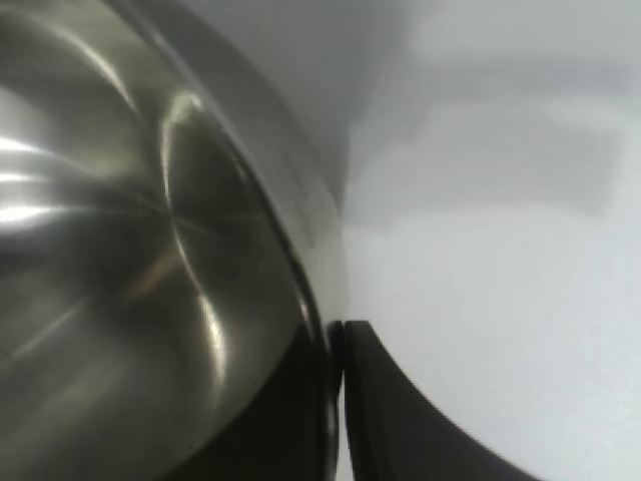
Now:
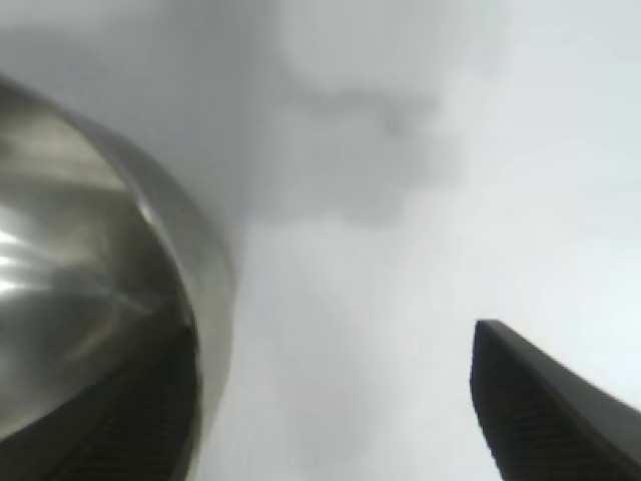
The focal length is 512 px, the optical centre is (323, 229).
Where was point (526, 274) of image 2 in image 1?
[446, 98]
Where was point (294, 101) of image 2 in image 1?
out of view
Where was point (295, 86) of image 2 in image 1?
out of view
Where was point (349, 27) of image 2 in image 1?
out of view
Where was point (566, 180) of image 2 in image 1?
out of view
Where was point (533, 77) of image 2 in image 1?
out of view
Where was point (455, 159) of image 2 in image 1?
out of view
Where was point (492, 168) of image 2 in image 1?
out of view
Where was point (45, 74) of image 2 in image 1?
out of view
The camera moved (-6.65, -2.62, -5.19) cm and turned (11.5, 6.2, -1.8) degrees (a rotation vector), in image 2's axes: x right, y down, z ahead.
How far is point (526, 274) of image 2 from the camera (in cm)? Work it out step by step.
In image 1: (446, 98)
Lens distortion: small
Without the rotation = (446, 98) rotated by (-11.5, -6.2, 1.8) degrees = (388, 208)
Parallax in x = 388 − 526 = -138 px
Pixels from centre = 388 − 323 = 65 px
Depth = (focal length × move right − pixels from centre × move ahead) / parallax = (512 × (-6.65) − 65 × (-5.19)) / (-138) = (-3404.8 − (-337.35)) / (-138) = -3067.45 / (-138) = 22.2 cm
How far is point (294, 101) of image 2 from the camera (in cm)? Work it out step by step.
In image 1: out of view, so can't triangulate
Depth ≈ 23.7 cm
